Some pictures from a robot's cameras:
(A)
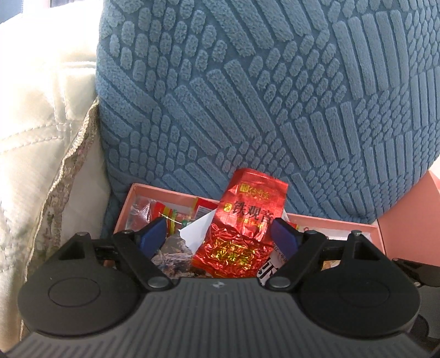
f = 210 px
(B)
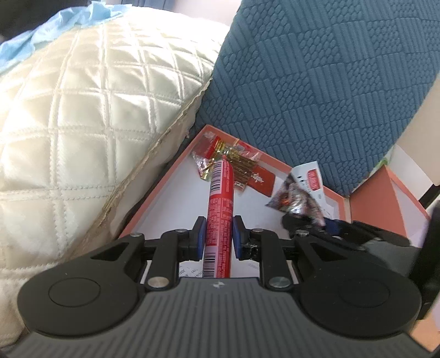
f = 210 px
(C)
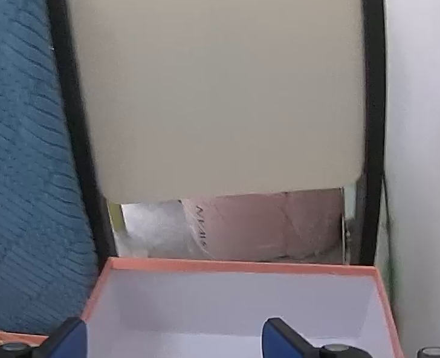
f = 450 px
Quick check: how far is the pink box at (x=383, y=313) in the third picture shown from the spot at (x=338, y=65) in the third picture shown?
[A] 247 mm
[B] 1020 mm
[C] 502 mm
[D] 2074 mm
[A]
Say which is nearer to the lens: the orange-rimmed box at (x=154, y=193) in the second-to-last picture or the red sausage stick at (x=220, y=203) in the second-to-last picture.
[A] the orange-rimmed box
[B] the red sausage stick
[B]
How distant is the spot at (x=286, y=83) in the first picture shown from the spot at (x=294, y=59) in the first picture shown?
16 mm
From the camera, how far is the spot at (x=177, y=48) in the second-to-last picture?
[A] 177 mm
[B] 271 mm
[B]
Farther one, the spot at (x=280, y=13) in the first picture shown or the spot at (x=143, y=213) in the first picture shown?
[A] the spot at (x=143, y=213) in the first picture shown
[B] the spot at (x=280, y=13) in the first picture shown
[A]
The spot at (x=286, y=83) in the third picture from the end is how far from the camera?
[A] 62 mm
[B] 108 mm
[B]
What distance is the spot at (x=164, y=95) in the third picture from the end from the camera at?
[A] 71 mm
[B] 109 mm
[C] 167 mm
[B]
